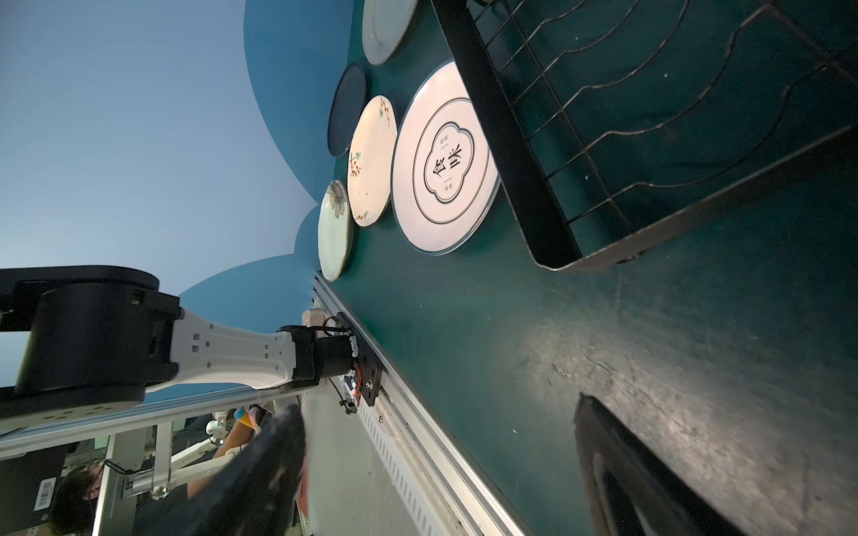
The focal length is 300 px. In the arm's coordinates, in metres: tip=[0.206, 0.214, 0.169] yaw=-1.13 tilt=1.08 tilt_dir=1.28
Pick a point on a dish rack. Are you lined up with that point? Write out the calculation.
Dish rack: at (654, 112)
Spot straight below the gripper: (638, 356)
Offset right in the image ≈ 0.025 m
Offset up in the image ≈ 0.140 m
Image right, in the arm's axes = (cos(yaw), sin(yaw)) = (cos(-1.13), sin(-1.13)) = (0.427, -0.904)
Image up, in the arm's axes = (-sin(yaw), cos(yaw)) = (0.904, 0.427)
Move = offset right × image right + offset up × image up = 0.025 × (0.427, -0.904) + 0.140 × (0.904, 0.427) = (0.137, 0.037) m
Target = tip + move = (0.206, 0.214) + (0.137, 0.037) = (0.343, 0.251) m
Distance to move = √(0.137² + 0.037²) = 0.142 m
Lined up (within 0.02 m)? 0.142 ≥ 0.02, so no
